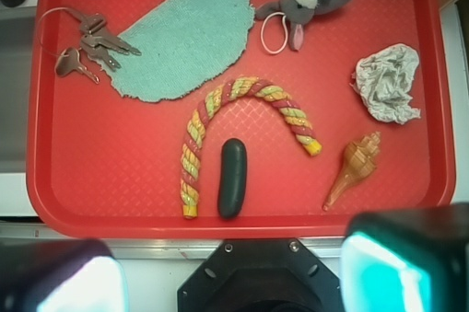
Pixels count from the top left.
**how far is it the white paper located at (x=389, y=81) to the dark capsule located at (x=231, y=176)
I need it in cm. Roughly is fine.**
18 cm

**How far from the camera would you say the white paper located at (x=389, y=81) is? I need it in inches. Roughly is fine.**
12 in

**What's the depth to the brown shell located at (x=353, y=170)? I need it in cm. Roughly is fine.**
28 cm

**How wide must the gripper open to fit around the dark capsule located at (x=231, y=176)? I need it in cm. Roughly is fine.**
2 cm

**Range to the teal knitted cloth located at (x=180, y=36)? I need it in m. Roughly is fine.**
0.31 m

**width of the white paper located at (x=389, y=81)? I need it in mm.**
56 mm

